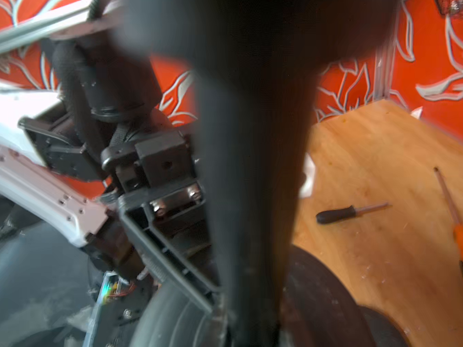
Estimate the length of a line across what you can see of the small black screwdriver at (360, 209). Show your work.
Physical span ~ 14.7 cm
Endpoints: (316, 219), (388, 203)
Apparent span = sqrt((388 - 316)**2 + (219 - 203)**2) = 74 px
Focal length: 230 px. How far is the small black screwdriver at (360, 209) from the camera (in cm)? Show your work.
Depth = focal length * physical span / apparent span = 230 * 14.7 / 74 = 45.7 cm
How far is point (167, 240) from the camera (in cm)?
12.6
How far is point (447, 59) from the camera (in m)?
0.533
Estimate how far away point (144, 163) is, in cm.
13.4
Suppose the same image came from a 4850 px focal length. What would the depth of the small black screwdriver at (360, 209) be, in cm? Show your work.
Depth = focal length * physical span / apparent span = 4850 * 14.7 / 74 = 963.4 cm
